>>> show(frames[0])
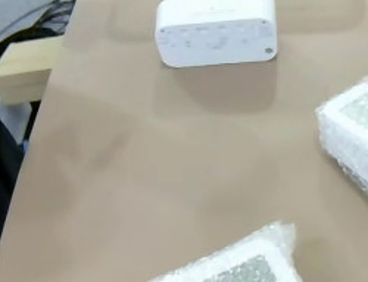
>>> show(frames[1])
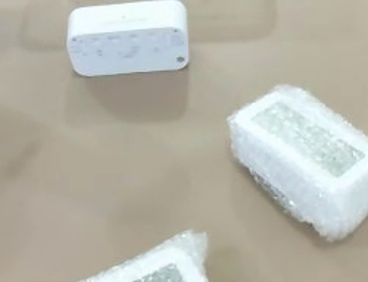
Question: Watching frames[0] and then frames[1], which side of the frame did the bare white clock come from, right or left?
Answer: Right.

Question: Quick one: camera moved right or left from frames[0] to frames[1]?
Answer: Right.

